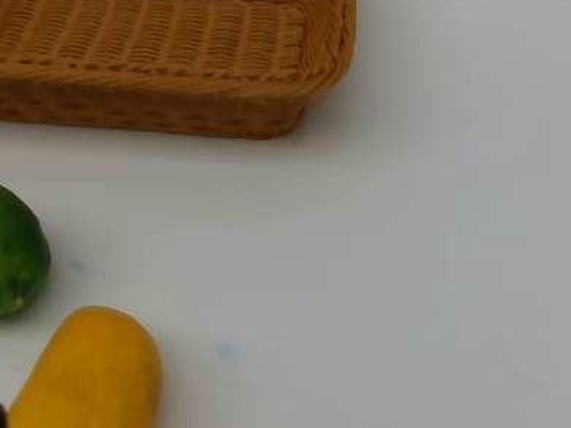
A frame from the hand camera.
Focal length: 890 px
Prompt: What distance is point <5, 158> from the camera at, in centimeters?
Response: Roughly 54.9 cm.

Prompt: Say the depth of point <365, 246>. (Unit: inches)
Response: That's 19.9 in.

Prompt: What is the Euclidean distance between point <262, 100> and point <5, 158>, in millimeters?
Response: Somewhere around 166 mm.

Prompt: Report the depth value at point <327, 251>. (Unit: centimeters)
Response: 50.3 cm.

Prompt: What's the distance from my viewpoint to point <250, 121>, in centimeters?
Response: Maybe 54.5 cm.

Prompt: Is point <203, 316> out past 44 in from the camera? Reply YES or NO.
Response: NO

